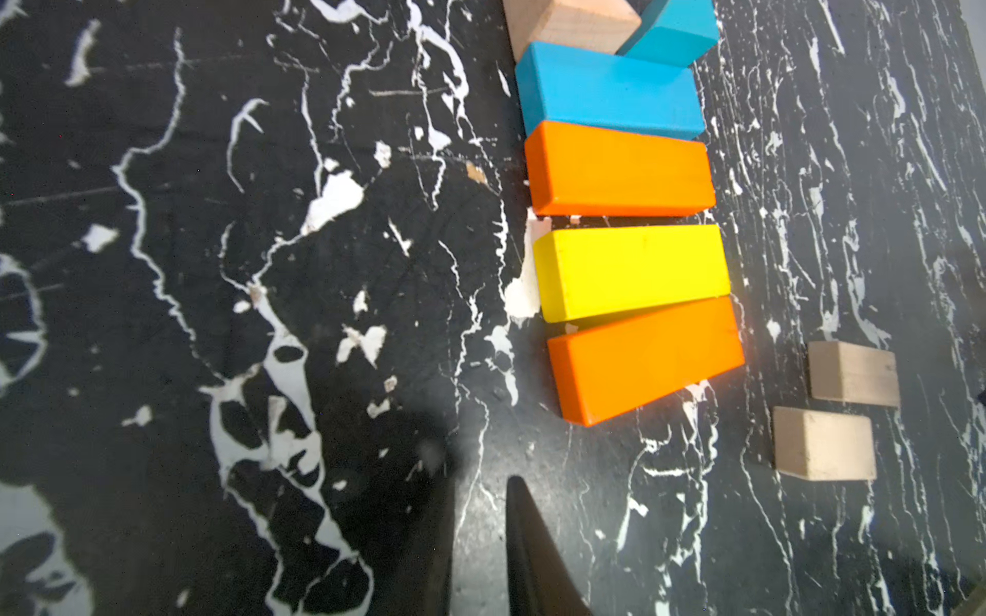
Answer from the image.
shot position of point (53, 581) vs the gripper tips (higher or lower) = lower
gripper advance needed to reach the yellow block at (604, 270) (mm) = 51
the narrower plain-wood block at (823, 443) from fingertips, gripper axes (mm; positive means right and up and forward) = +161, -42, +54
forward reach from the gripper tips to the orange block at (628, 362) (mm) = 38
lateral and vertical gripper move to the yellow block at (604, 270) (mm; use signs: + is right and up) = +43, +42
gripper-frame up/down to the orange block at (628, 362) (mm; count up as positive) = +14
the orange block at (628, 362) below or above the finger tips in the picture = above
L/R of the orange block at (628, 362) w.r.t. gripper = right
